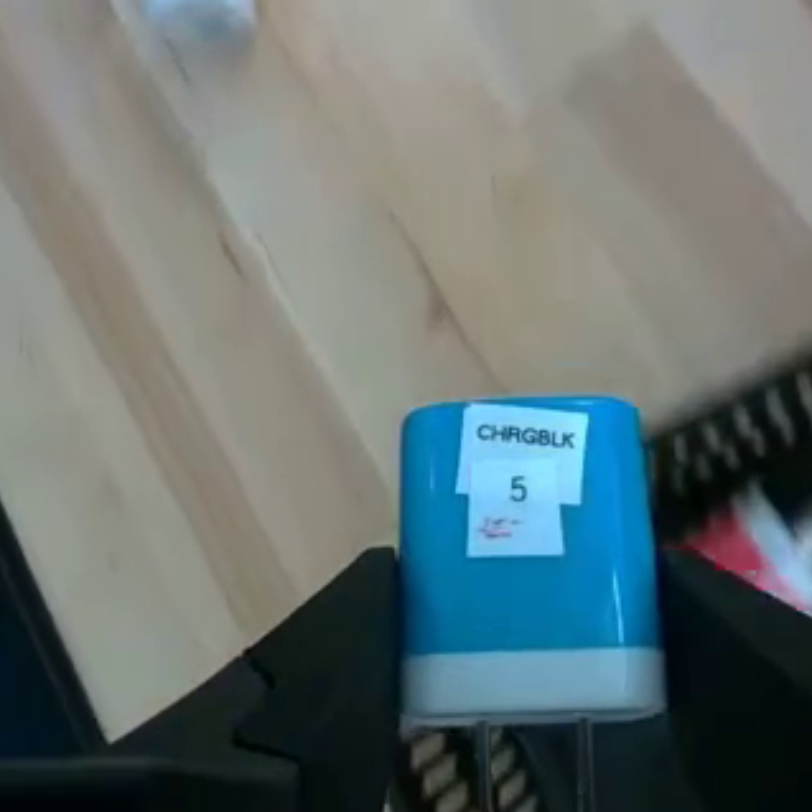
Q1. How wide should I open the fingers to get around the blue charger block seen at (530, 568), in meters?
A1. 0.031 meters.

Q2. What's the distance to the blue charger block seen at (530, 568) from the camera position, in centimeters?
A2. 10.2 centimeters.

